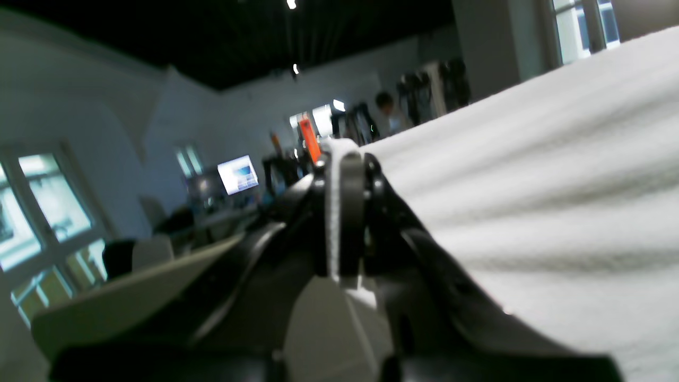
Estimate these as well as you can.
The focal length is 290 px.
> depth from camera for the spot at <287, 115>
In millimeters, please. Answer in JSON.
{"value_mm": 4765}
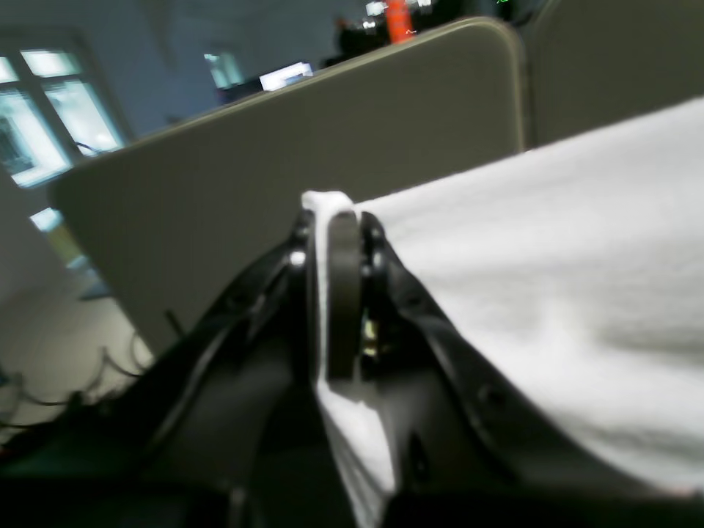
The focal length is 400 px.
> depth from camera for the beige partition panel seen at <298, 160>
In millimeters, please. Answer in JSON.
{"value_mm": 578}
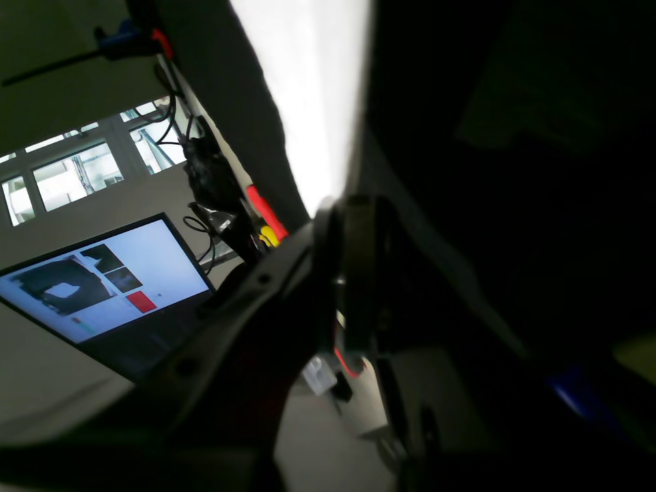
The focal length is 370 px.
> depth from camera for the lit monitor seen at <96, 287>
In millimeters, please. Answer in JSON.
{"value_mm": 988}
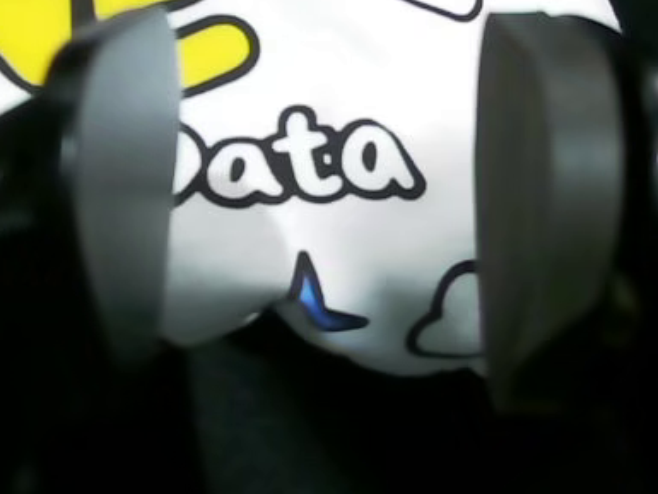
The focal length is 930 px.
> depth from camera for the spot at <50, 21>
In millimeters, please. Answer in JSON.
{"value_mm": 224}
